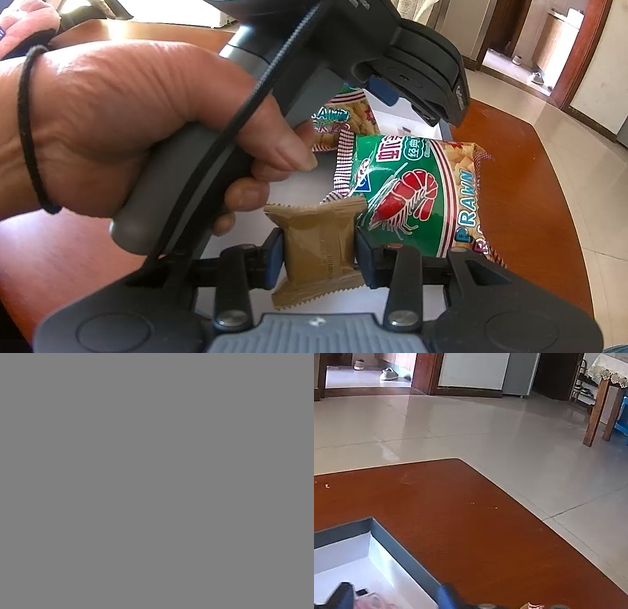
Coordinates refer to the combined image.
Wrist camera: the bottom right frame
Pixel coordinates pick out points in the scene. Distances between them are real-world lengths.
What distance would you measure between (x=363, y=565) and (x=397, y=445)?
1461 millimetres

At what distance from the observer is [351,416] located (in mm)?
1894

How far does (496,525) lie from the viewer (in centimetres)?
37.7

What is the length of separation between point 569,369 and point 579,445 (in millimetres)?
2104

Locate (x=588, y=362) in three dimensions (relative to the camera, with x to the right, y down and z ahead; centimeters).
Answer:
(170.1, -164.1, 424.8)

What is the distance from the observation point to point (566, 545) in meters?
0.384

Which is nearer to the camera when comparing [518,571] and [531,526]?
[518,571]

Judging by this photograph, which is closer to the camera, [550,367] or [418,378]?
[418,378]

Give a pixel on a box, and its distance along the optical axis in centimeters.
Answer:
(327, 572), 23.3 centimeters

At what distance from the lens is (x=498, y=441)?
210.3 cm

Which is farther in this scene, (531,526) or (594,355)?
(594,355)

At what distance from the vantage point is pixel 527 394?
3647 millimetres

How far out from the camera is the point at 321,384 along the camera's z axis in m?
2.014

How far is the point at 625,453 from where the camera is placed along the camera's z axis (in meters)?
2.931

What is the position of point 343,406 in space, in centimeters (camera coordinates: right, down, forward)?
(-80.4, -49.3, 200.6)

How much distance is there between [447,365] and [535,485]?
152.6 centimetres

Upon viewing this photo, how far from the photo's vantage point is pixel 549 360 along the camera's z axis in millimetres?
4349

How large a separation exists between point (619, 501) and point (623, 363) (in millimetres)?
1146

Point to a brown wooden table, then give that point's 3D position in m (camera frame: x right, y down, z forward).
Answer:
(487, 519), at (0.019, 0.043, 0.385)
